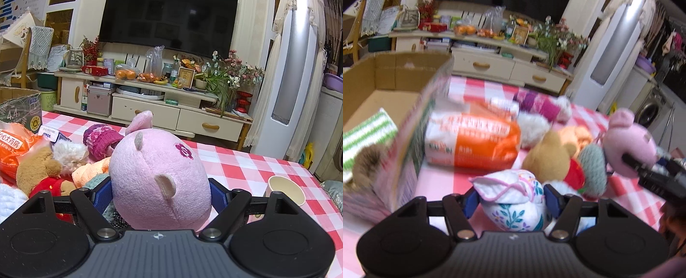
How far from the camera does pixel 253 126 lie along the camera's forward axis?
1.333 m

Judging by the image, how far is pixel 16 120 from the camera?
0.253 meters

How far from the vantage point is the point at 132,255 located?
4.7 cm

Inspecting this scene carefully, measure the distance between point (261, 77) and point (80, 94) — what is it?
1437mm

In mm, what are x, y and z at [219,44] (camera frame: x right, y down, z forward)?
(395, -778, 1310)

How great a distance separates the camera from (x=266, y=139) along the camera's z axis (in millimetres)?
1251

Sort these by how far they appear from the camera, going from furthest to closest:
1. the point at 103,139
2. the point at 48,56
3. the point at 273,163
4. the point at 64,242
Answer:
the point at 48,56
the point at 273,163
the point at 103,139
the point at 64,242

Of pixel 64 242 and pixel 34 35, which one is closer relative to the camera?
pixel 64 242

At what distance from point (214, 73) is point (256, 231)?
1.471m

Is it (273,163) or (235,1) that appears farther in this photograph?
(235,1)

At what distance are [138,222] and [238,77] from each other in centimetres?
140.8

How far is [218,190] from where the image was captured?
0.111 meters

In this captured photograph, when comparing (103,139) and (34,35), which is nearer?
(103,139)

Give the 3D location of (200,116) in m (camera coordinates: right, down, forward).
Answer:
(0.213, -0.163, 1.309)

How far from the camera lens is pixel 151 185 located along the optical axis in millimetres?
100

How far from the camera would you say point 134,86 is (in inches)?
50.48

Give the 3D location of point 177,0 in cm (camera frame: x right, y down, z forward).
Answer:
(5.7, -113.7, 115.0)

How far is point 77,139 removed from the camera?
1.211 ft

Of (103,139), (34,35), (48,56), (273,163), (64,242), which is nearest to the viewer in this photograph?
(64,242)

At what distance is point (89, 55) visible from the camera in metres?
1.339

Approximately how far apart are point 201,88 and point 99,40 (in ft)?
3.186

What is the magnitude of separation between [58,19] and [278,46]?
203.2cm

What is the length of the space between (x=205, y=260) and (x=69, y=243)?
0.045 metres
